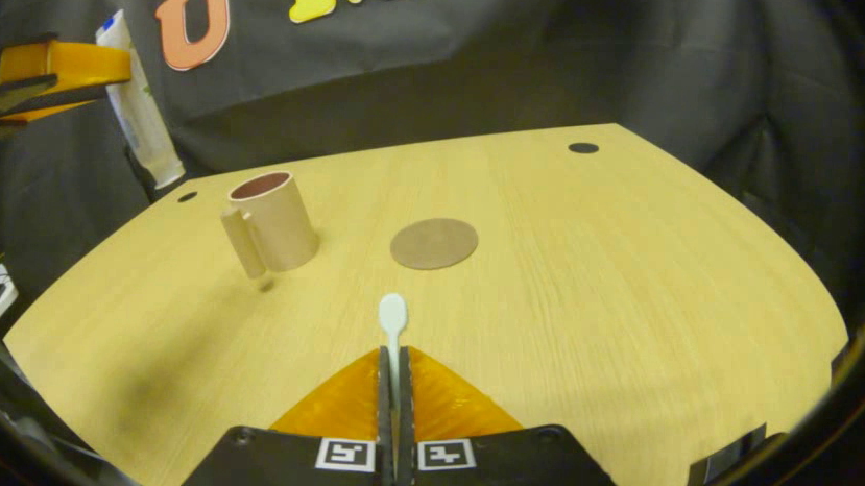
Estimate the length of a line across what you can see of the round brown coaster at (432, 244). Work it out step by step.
Actual span ≈ 9.6 cm
Edge pixels: (390, 251), (476, 236)
Span in pixels = √((476 − 390)² + (251 − 236)²) = 87 px
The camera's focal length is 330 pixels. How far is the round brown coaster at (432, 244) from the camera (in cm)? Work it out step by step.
Distance from the camera = focal length × actual span ÷ span in pixels = 330 × 9.6 ÷ 87 = 36.4 cm
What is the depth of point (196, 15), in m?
0.67
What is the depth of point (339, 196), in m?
0.54
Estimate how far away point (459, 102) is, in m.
0.66
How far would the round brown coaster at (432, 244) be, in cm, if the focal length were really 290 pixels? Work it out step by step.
Distance from the camera = focal length × actual span ÷ span in pixels = 290 × 9.6 ÷ 87 = 32.0 cm
